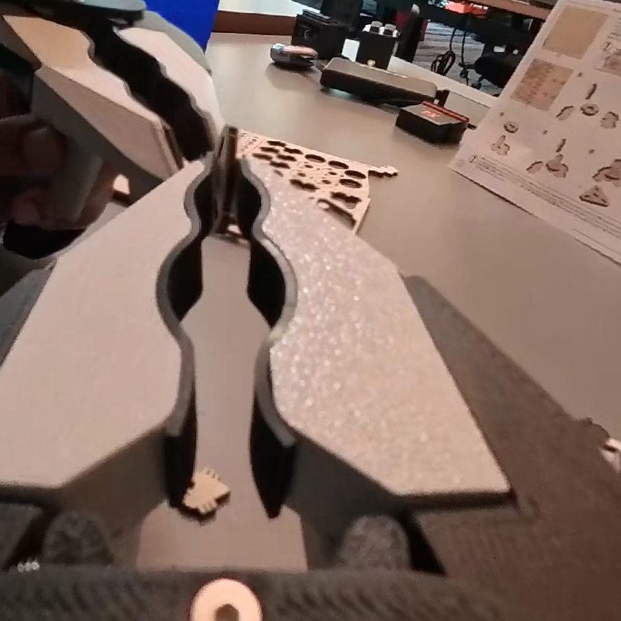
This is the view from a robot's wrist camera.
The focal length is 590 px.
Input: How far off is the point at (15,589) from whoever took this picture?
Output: 2.1 inches
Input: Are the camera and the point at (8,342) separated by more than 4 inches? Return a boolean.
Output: false
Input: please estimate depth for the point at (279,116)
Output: 21.9 inches
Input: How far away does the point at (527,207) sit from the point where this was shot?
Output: 19.2 inches
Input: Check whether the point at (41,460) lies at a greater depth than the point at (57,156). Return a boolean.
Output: false
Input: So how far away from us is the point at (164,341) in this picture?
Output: 3.2 inches
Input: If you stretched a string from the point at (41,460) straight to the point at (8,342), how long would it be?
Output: 0.8 inches
